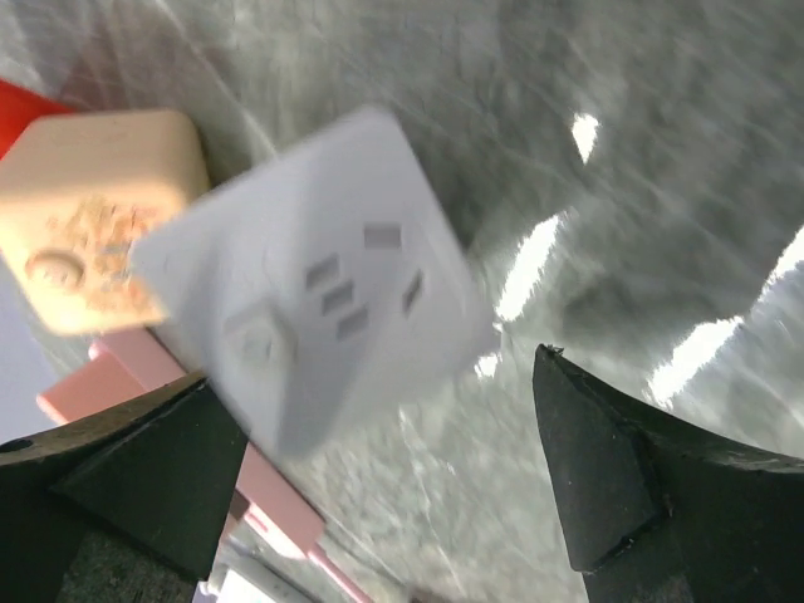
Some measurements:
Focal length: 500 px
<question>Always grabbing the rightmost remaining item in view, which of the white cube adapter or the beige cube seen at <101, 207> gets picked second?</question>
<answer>the beige cube</answer>
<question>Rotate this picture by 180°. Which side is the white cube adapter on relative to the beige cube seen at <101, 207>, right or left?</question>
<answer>left</answer>
